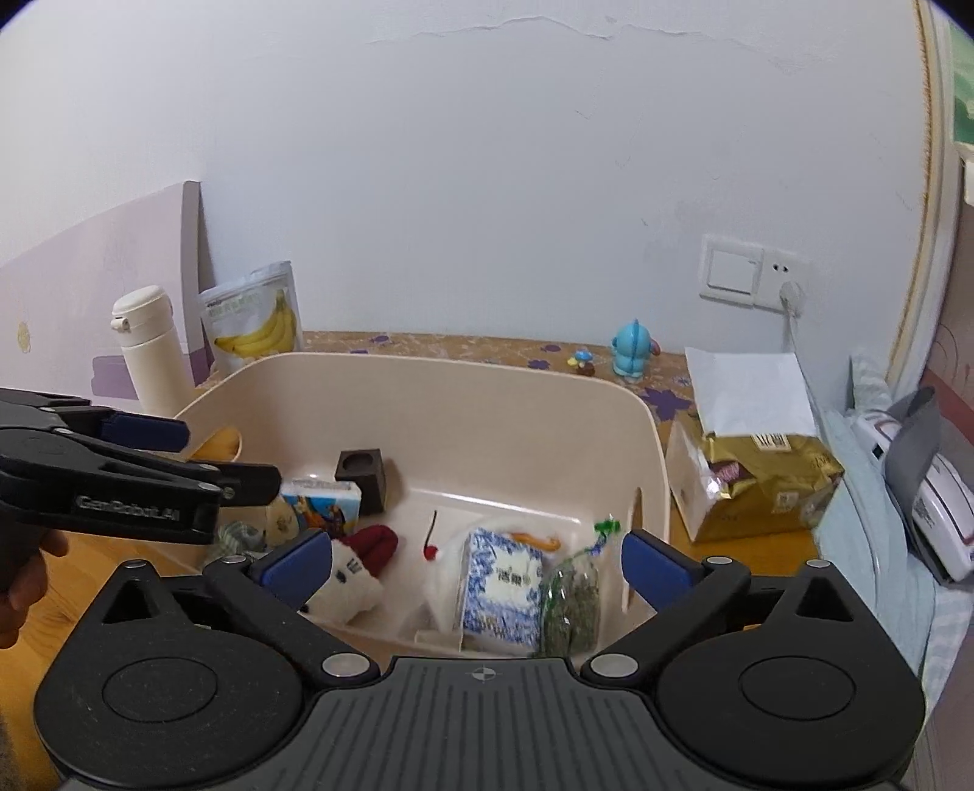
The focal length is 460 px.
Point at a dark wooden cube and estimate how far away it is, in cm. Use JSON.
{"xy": [364, 475], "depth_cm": 32.4}
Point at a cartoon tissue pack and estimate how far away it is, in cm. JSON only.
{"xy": [320, 502], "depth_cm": 29.2}
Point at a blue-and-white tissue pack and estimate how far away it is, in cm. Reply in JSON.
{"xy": [503, 588], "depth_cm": 23.3}
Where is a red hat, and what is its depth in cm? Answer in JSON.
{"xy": [377, 546], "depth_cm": 30.1}
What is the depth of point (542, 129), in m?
0.486
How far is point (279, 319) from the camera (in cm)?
49.5
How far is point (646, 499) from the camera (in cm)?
22.6
